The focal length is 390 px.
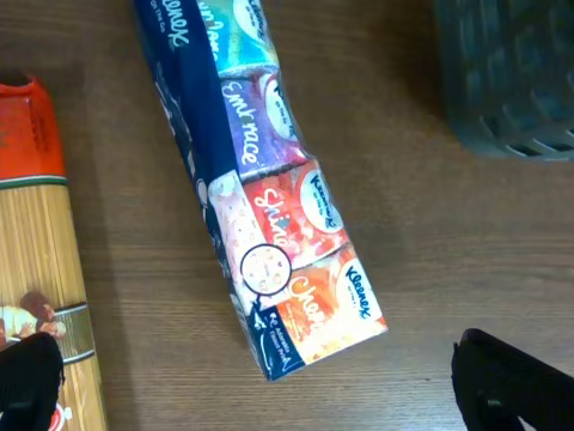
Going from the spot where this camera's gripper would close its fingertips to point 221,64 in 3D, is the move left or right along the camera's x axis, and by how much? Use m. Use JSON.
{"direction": "left", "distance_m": 0.029}

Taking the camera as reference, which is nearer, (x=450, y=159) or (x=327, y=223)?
(x=327, y=223)

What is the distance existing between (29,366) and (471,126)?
27.7 cm

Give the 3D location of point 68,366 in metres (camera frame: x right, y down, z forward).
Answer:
(-0.123, 0.085, 0.210)

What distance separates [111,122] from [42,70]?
2.25 inches

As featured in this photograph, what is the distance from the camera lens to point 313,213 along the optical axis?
0.209 metres

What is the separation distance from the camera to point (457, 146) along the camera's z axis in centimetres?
30.0

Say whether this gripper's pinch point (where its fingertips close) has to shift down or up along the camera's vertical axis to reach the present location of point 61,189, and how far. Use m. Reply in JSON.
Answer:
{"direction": "up", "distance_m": 0.049}

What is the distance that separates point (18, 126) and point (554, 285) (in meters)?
0.384

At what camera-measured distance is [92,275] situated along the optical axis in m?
0.243

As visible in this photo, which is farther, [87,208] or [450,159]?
[450,159]

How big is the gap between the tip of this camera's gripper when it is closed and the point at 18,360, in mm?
52

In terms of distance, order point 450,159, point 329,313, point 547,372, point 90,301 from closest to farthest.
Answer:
point 547,372, point 329,313, point 90,301, point 450,159

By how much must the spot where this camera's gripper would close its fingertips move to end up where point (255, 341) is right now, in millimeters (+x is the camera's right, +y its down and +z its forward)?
(-11, 34, 113)

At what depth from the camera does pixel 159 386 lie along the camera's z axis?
0.245 metres

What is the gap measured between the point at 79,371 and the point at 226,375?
0.089 m

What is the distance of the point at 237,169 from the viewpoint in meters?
0.201

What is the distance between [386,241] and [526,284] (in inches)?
4.57

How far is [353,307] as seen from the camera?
0.701 feet

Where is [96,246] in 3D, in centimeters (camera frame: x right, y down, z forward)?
(-12.4, 2.0, 24.4)

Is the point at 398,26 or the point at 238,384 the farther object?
the point at 398,26

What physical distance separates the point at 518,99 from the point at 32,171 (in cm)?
27.3

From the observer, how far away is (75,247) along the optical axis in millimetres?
228

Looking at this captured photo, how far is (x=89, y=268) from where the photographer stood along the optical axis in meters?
0.242

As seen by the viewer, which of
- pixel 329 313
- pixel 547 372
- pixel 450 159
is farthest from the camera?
pixel 450 159

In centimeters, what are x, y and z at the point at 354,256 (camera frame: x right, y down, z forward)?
(3.7, 2.3, 21.8)

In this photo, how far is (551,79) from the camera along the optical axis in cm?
19.1
